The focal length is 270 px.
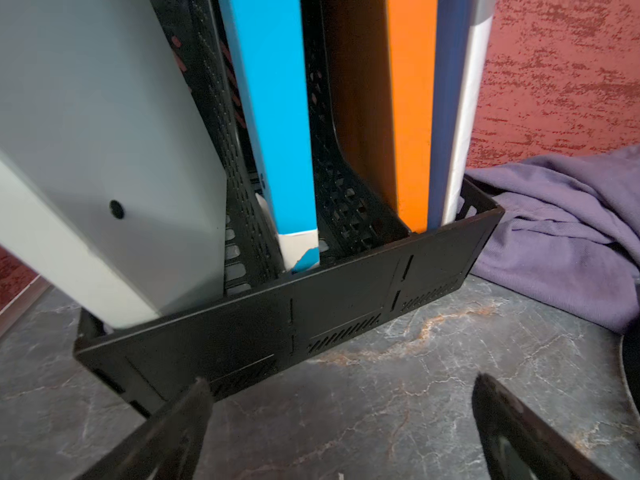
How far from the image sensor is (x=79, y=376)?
18.9cm

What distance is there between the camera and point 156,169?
16.7cm

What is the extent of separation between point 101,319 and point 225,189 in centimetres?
21.7

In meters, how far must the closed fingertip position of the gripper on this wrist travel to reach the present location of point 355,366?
0.106

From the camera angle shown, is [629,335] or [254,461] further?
[629,335]

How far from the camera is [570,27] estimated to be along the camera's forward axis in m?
0.303

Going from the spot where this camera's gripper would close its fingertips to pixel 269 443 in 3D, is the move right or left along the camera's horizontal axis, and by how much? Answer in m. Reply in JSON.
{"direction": "left", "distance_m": 0.037}

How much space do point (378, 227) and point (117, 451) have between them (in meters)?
0.167

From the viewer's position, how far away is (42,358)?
196mm

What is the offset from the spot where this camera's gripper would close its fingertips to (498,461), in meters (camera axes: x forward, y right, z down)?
(-0.018, 0.046, 0.013)

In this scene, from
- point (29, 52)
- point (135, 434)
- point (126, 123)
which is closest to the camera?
point (135, 434)

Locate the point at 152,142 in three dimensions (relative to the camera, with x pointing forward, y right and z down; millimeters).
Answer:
(171, -100, -55)

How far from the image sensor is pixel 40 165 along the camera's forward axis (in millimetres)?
92

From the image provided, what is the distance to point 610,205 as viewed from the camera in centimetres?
27.5

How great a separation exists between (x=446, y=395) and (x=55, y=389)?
0.253 m

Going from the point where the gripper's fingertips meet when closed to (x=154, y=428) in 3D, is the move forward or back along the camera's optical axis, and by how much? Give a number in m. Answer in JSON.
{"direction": "back", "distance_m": 0.021}

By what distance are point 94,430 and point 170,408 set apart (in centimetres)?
13.4

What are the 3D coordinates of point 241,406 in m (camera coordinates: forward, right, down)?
(0.176, -0.049, 0.098)

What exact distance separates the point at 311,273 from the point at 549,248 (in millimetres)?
270

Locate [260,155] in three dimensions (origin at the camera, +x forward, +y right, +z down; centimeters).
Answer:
(11.6, -2.5, -3.4)

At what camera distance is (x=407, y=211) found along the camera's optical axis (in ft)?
0.560

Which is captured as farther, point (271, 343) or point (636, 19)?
point (636, 19)

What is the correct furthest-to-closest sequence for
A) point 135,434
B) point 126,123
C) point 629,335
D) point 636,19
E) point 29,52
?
point 636,19
point 629,335
point 126,123
point 29,52
point 135,434

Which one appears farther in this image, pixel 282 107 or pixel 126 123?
pixel 126 123

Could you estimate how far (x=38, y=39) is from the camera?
0.104 metres

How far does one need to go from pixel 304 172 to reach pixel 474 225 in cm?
13.0

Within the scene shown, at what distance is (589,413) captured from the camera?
0.174 metres
